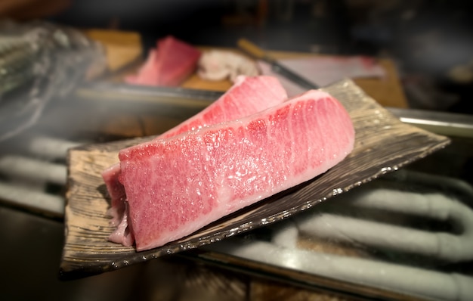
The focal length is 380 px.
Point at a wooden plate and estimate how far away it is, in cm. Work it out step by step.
Location: (350, 174)
Opposite edges: (66, 231), (446, 138)
Size in the image = √((446 − 66)² + (231 − 138)²) = 391 px
Physical size ≈ 31.3 cm
Distance from the camera = focal length × physical size / size in the image = 380 × 31.3 / 391 = 30.4 cm
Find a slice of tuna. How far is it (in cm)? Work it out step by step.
Location: (230, 165)
Opposite edges: (130, 206), (350, 119)
Size in the image = √((350 − 130)² + (206 − 119)²) = 237 px
Physical size ≈ 17.8 cm
Distance from the camera = focal length × physical size / size in the image = 380 × 17.8 / 237 = 28.5 cm
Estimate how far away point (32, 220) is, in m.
0.341
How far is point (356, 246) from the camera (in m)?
0.299
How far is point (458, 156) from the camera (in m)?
0.351
